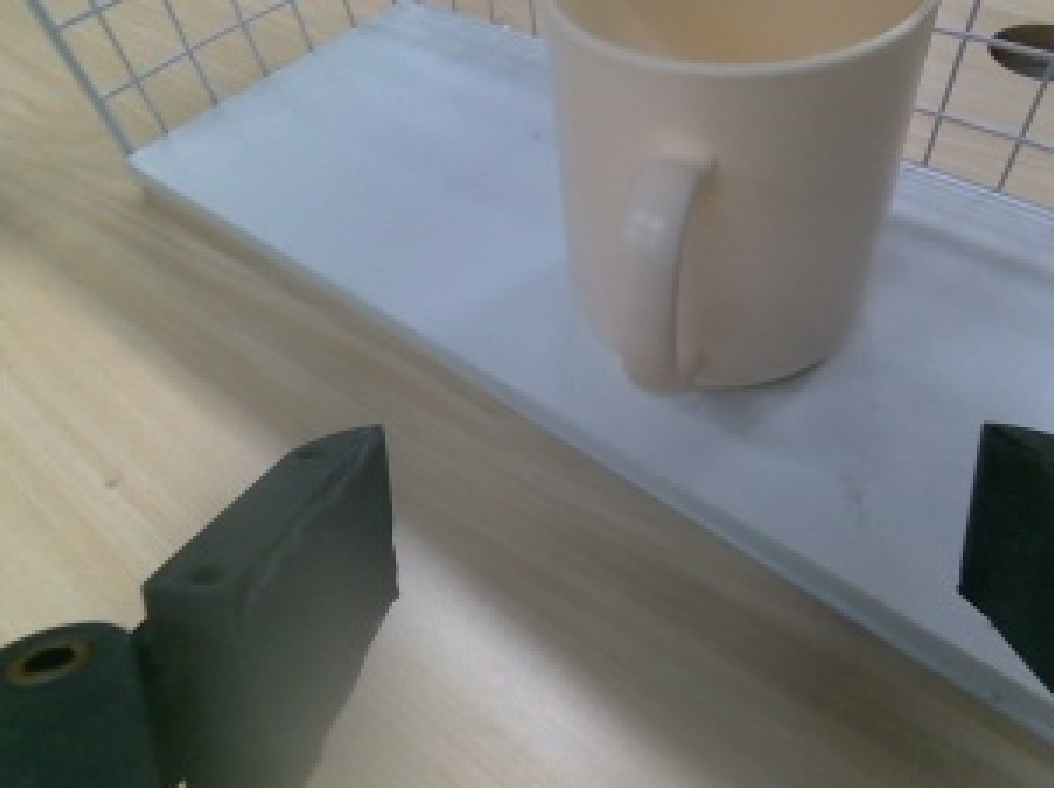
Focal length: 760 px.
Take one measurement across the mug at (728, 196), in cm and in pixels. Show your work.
Real size ≈ 7.2 cm
Edge pixels: (565, 196), (887, 196)
Apparent size = 887 − 565 = 322 px
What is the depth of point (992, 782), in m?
0.158
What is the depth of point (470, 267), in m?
0.240
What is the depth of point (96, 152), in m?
0.329
